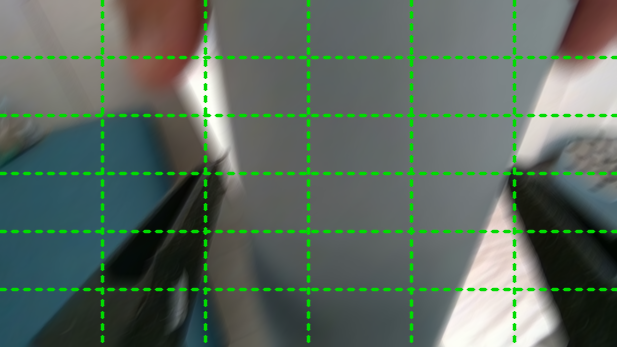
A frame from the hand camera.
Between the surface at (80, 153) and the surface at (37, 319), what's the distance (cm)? 50.7 cm.
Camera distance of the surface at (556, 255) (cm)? 9.2 cm.
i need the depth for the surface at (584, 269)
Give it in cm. 8.1 cm.
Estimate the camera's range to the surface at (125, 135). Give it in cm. 109.7 cm.
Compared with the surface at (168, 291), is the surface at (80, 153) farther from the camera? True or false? True.
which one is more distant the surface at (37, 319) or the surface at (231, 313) The surface at (231, 313).
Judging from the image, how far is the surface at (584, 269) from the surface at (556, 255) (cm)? 1.1 cm.
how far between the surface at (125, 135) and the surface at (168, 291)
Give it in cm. 112.6 cm.
